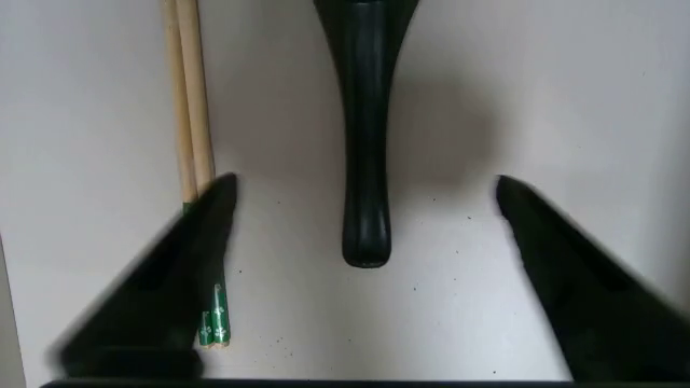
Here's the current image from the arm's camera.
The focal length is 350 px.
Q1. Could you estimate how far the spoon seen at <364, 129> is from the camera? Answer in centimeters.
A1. I'd say 14.0 cm.

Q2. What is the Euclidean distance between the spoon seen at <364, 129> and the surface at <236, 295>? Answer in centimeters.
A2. Just about 11.3 cm.

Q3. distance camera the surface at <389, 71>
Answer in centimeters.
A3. Depth: 13.6 cm.

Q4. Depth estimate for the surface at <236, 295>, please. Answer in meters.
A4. The camera is 0.188 m from the surface at <236, 295>.

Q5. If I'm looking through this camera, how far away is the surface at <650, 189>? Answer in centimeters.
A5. It's 16.8 cm away.

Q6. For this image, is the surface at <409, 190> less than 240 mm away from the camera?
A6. yes

